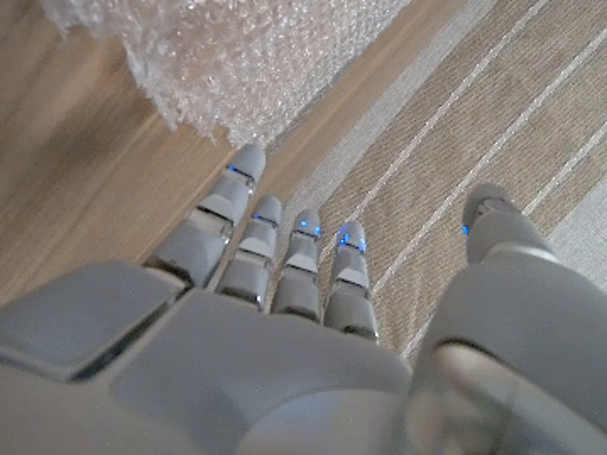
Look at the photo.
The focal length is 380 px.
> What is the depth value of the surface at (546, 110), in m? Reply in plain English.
Roughly 0.589 m from the viewpoint.
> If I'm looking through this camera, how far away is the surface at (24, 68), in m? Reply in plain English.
0.142 m or so.
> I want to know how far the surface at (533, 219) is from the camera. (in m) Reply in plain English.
Approximately 0.602 m.
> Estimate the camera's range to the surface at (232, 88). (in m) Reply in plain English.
I'd estimate 0.242 m.
